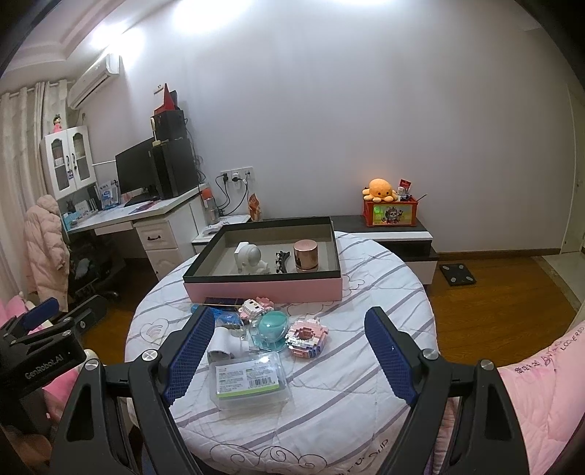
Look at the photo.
Input: Does the gap between the lens and the white tube @ (223, 341) exceed 20 cm? (Y/N)
Output: Y
Input: depth of the low cabinet @ (388, 231)
Tell me briefly.
Output: The camera is 123.7 cm from the low cabinet @ (388, 231).
Input: Which is the far one, the teal dome @ (272, 325) or the rose-gold cup @ (305, 255)? Tell me briefly.
Output: The rose-gold cup, I'd say.
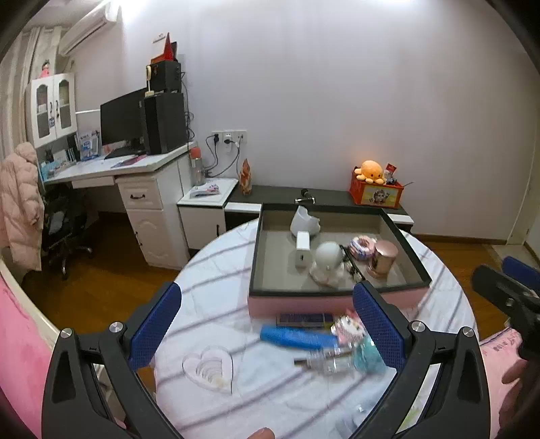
Input: Does the gap between the lens and the blue bar @ (293, 337) exceed 39 cm? (Y/N)
Output: N
Input: depth of the dark flat palette @ (303, 319)
Tell me briefly.
Output: The camera is 25.7 cm from the dark flat palette @ (303, 319).
Input: Which is the far one, the point at (423, 308) or the point at (107, 204)? Tell me briefly.
Output: The point at (107, 204), I'd say.
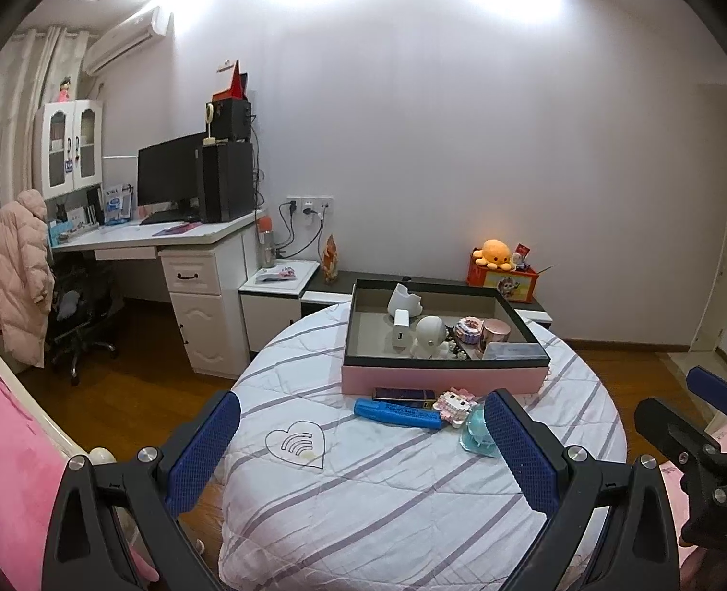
Input: Does the gap between the lens and the point at (437, 223) exceed 60 cm? (Y/N)
Output: Y
Input: depth of the blue marker @ (397, 415)
Tell me briefly.
Output: The camera is 31.6 cm from the blue marker @ (397, 415).
Input: Which is the far one, the point at (220, 203) or the teal jar @ (476, 434)? Tell me briefly.
Output: The point at (220, 203), I'd say.
